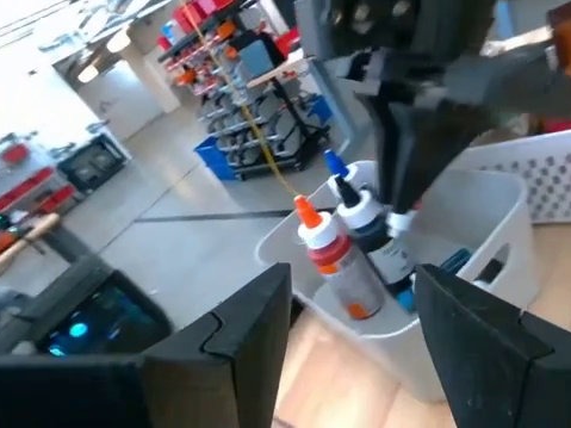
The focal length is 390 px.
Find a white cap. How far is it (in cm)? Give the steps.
Location: (318, 236)
Edges: (304, 241), (335, 221)
Size in the image = sqrt((335 - 304)**2 + (241 - 221)**2) = 37 px
Actual size ~ 2.7 cm
Depth = focal length * actual size / size in the image = 390 * 2.7 / 37 = 28.5 cm
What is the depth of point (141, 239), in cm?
381.1
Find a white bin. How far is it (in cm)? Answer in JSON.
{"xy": [472, 218], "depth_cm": 30.5}
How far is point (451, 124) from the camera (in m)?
0.22
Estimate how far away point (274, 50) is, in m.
2.42
